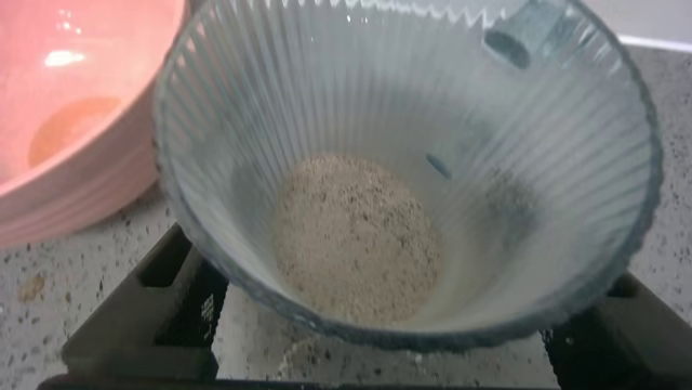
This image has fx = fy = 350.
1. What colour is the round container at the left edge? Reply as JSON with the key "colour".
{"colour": "pink"}
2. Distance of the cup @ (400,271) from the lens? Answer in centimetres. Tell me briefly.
Around 15.2 centimetres.
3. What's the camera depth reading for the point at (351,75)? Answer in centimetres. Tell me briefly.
14.2 centimetres from the camera.
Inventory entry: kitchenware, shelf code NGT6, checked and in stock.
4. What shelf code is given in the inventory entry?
NGT6
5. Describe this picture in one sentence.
A clear ribbed cup sits between dark gripper jaws above a speckled grey surface, with part of a pink bowl-like container at the left.
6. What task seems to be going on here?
Gripping a clear ribbed cup
